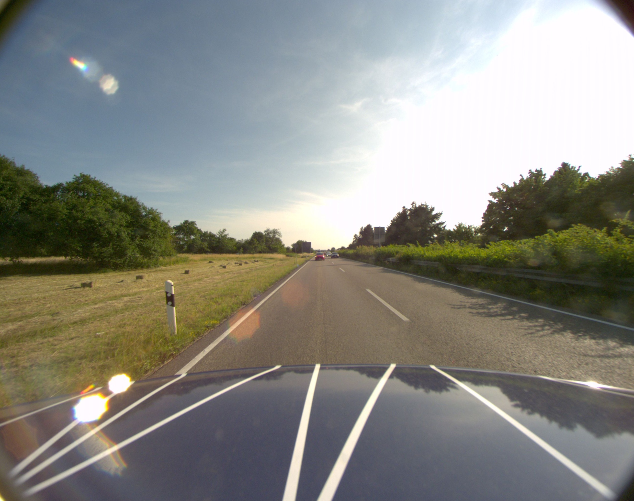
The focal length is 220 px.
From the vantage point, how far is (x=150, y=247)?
2507 cm

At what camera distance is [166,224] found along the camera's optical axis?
27.6m

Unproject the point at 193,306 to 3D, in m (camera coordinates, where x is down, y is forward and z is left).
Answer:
(1.86, 7.76, 4.36)

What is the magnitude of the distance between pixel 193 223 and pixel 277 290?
3163 inches

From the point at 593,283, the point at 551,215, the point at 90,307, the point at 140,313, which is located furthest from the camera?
the point at 551,215

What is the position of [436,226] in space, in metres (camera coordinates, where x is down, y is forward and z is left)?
(-7.15, 60.87, -32.42)

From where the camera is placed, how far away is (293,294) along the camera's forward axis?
8.82 metres

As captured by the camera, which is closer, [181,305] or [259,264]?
[181,305]

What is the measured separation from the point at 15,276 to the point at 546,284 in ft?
113

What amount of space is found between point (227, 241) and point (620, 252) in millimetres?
75283

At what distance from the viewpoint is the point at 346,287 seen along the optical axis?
10.1 metres

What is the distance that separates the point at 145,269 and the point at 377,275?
26.4 metres

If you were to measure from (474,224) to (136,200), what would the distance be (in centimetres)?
5096

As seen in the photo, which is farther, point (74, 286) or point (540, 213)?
point (540, 213)

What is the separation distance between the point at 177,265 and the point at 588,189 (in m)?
47.8

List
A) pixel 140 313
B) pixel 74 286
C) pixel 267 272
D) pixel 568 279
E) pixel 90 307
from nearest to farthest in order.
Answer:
pixel 568 279 < pixel 140 313 < pixel 90 307 < pixel 74 286 < pixel 267 272

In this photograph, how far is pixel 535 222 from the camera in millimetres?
25162

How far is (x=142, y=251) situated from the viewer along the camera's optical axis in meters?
25.2

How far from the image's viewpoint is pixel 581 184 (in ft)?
74.0

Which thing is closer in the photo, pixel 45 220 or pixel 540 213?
pixel 45 220

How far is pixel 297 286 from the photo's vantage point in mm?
10610

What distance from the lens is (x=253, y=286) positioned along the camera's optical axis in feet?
37.0

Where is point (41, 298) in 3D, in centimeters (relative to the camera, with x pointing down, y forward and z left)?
(202, 999, 1240)
